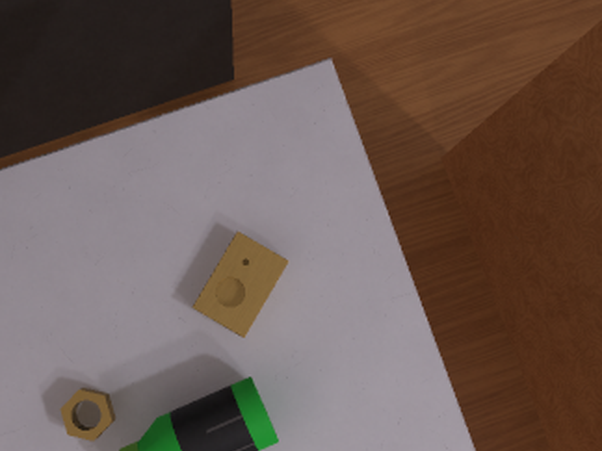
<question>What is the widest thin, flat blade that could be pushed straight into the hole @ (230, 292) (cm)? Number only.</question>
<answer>2.1</answer>
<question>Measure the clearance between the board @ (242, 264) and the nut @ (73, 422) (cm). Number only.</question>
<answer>8.6</answer>
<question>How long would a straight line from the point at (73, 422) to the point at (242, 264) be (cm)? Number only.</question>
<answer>16.1</answer>
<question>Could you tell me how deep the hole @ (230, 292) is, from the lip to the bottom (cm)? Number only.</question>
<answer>0.6</answer>
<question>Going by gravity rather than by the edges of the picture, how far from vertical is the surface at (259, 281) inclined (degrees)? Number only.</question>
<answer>90</answer>
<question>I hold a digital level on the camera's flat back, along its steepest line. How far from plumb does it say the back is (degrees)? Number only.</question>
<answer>81</answer>
